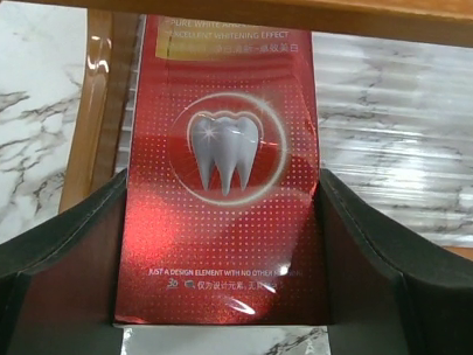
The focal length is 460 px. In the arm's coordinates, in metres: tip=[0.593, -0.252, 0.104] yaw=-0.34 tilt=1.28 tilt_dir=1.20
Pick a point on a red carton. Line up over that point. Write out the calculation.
Red carton: at (221, 250)
Where the gripper would land: (232, 180)
Offset right in the picture ~ -0.004 m
Offset up in the picture ~ -0.026 m
Picture right, in the arm's axes = (cos(yaw), sin(yaw)) = (cos(-0.34), sin(-0.34)) = (0.943, -0.333)
Picture up, in the arm's axes = (-sin(yaw), cos(yaw)) = (0.333, 0.943)
Move = offset right * picture right + offset up * picture up = -0.004 * (0.943, -0.333) + (-0.026) * (0.333, 0.943) = (-0.012, -0.023) m
New position = tip + move = (0.593, -0.252) + (-0.012, -0.023) = (0.581, -0.275) m
Length of the move = sqrt((-0.012)**2 + (-0.023)**2) = 0.026 m
Lined up before the move (within 0.02 m)? 0.026 >= 0.02, so no
